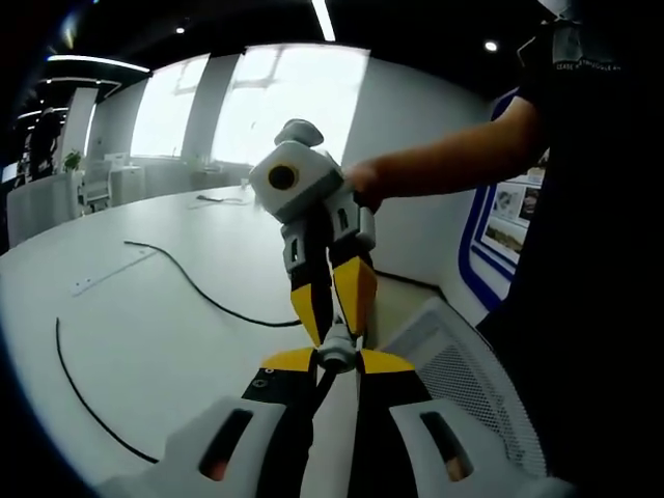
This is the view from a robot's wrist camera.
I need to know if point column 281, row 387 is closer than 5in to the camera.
Yes
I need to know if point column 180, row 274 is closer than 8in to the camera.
No
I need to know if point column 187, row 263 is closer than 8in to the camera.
No
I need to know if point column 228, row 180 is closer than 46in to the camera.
No
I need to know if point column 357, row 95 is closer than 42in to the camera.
No
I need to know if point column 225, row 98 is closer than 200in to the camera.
Yes
